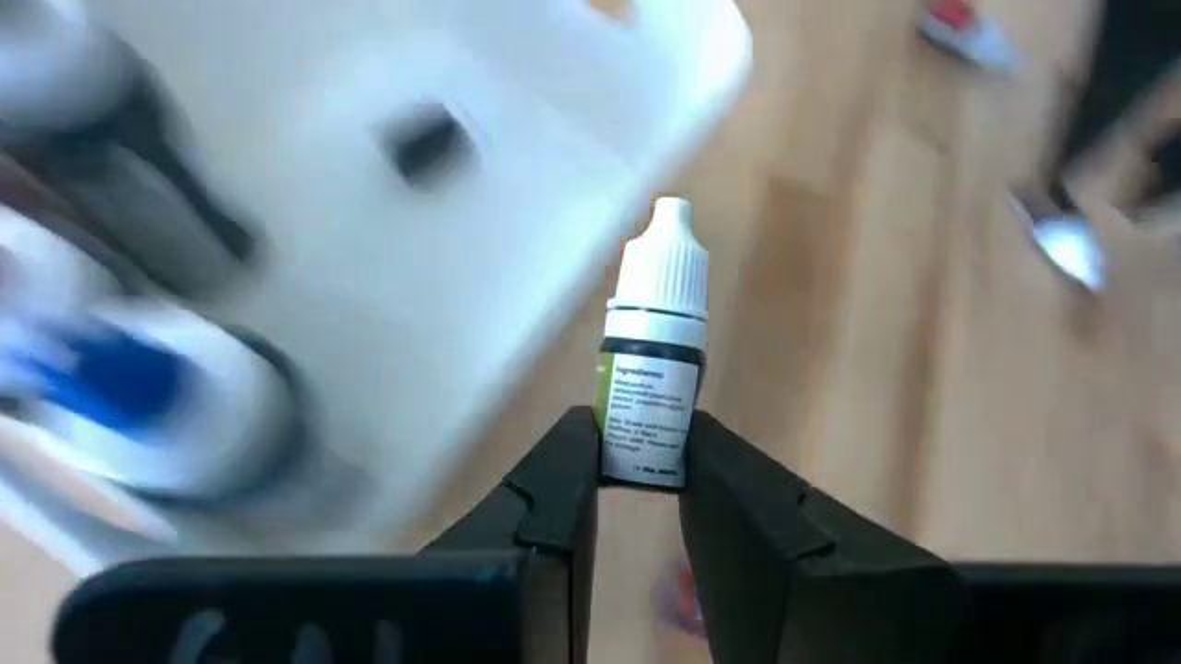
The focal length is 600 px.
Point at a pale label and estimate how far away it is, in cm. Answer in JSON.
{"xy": [650, 379], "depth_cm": 9.3}
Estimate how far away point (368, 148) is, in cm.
22.1
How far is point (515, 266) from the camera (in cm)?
21.6
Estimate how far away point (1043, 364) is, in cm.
24.4
